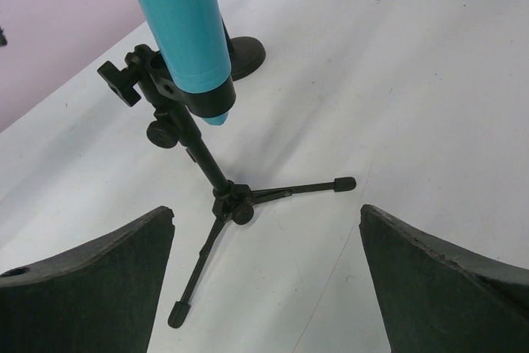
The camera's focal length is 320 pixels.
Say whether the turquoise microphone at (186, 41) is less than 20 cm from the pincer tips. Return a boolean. true
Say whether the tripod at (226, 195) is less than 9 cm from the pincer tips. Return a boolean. false
